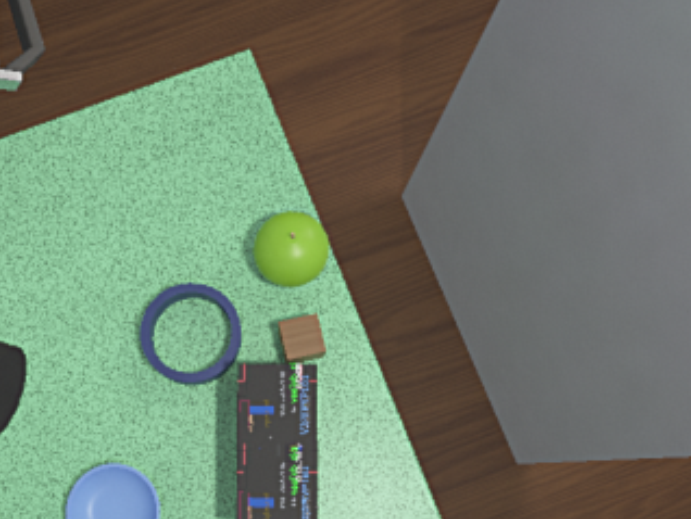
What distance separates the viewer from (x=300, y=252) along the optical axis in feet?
2.028

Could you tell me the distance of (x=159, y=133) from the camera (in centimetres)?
70.4

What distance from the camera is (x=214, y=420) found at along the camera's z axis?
0.624 meters

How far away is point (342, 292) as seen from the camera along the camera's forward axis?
0.676m

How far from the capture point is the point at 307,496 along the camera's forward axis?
0.545 meters
